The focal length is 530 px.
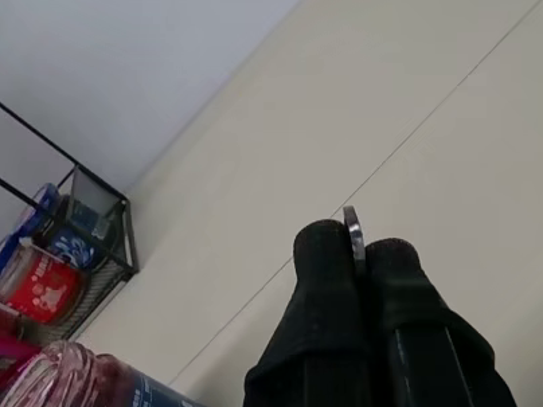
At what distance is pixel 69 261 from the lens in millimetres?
517

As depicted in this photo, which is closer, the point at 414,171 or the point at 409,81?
the point at 414,171

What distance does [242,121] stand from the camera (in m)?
0.505

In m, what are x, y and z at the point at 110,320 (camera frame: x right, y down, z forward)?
(-0.129, 0.095, 0.430)

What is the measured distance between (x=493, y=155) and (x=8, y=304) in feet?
1.454

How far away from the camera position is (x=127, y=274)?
1.488ft

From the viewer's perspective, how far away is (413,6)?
0.399 meters

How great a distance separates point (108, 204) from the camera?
57.5 cm

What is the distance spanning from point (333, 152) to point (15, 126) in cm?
42.8

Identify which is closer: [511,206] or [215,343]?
[511,206]

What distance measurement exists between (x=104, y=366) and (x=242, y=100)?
38.1 cm

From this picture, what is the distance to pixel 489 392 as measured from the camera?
6.2cm

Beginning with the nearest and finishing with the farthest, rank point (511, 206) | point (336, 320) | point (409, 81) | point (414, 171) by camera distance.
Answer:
point (336, 320)
point (511, 206)
point (414, 171)
point (409, 81)

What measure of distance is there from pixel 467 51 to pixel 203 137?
1.039 ft

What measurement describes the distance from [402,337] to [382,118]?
10.62 inches

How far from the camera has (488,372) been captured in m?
0.065

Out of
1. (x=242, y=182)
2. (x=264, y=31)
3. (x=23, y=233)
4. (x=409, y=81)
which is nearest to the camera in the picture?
(x=409, y=81)

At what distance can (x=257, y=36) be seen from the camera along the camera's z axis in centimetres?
64.6

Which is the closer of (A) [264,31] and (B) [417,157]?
(B) [417,157]

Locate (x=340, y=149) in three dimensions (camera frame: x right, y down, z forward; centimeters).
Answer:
(4.4, -3.3, 33.1)

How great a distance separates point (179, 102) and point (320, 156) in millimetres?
346

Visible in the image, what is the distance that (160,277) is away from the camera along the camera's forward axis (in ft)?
1.353

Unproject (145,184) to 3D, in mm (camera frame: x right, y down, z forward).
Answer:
(-140, -21, 605)
